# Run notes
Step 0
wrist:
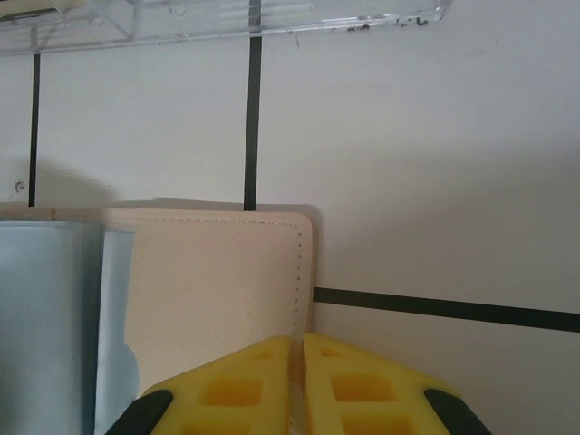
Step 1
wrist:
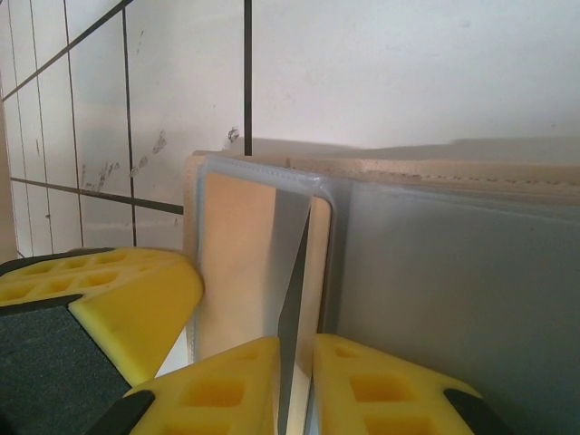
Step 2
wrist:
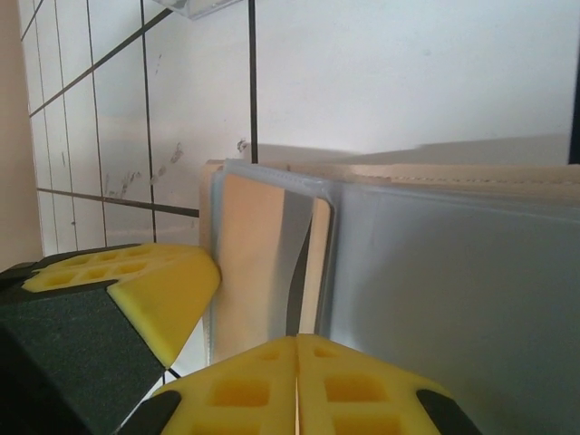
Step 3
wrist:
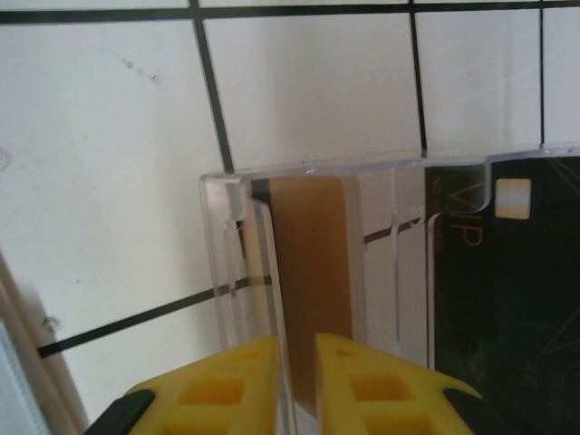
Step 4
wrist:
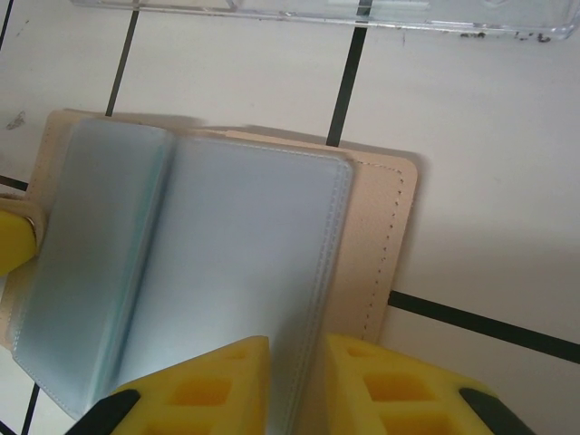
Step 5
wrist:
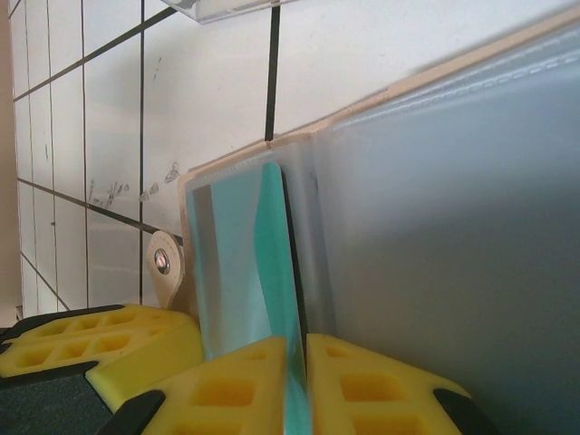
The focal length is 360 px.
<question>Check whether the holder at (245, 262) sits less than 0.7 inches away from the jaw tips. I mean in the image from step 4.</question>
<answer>No.</answer>
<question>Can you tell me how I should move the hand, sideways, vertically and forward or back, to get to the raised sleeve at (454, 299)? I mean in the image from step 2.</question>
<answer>1.3 inches right, 0.9 inches up and 0.3 inches back.</answer>
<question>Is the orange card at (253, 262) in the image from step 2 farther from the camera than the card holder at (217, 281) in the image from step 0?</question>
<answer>Yes.</answer>
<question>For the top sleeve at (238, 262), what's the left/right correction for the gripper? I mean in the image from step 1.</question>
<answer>0.8 inches left.</answer>
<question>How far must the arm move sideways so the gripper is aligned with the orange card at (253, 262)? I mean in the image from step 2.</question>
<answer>0.6 inches left.</answer>
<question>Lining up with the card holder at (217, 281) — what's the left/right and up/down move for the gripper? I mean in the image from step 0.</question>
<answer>0.9 inches left and 0.4 inches up.</answer>
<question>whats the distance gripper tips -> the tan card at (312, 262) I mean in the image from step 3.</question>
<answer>1.0 inches.</answer>
